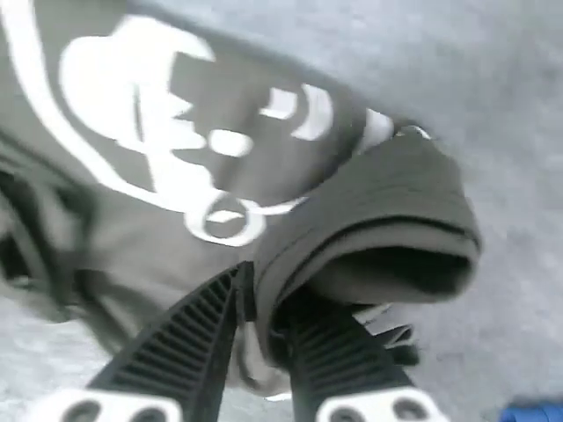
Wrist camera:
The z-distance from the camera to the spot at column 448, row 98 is 149 mm.
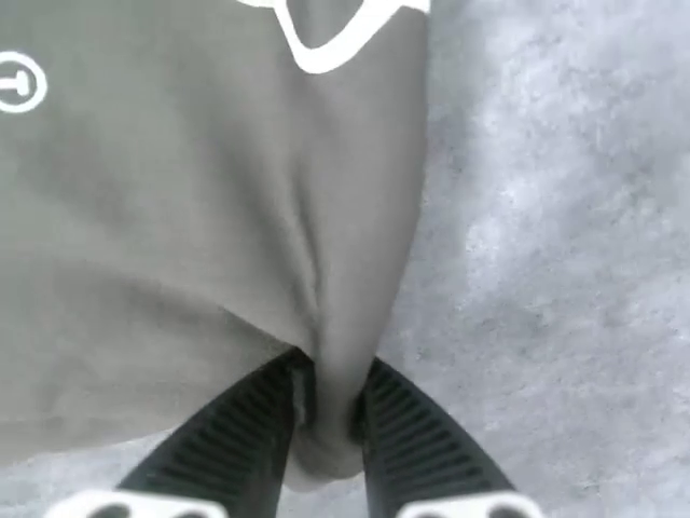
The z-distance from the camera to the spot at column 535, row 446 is 164 mm.
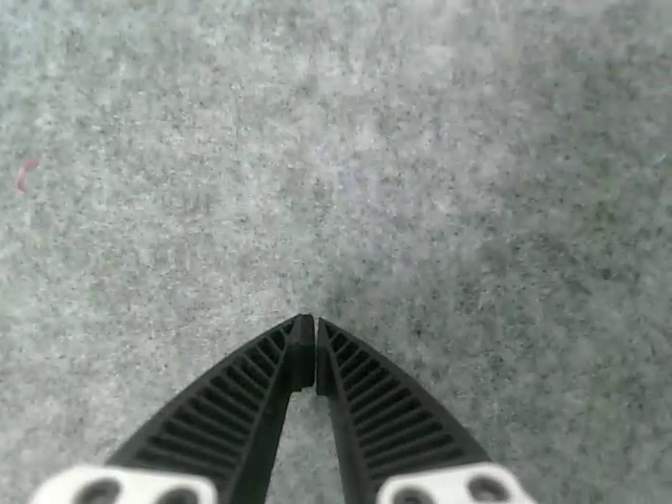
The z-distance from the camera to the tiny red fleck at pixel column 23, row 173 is 146 mm.
